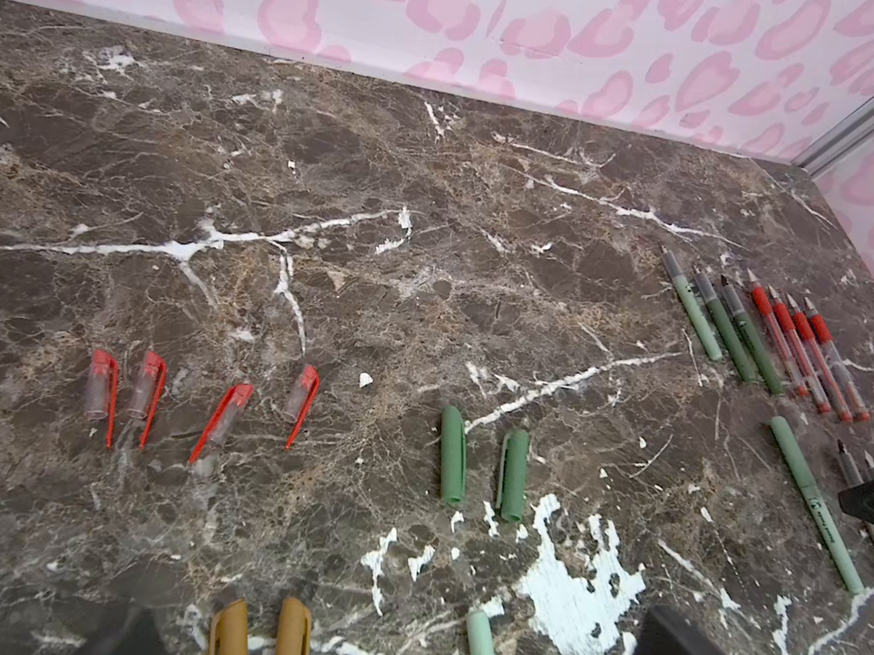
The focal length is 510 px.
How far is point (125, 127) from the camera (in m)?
0.355
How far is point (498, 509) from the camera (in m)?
0.331
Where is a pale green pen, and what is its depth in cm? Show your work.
Location: (669, 260)
Opposite edges: (664, 250), (717, 360)
Apparent size = sqrt((717 - 664)**2 + (360 - 250)**2) = 122 px
Actual size ~ 11.5 cm
Distance from the camera = focal length * actual size / apparent size = 510 * 11.5 / 122 = 48.1 cm
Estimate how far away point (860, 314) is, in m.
0.613
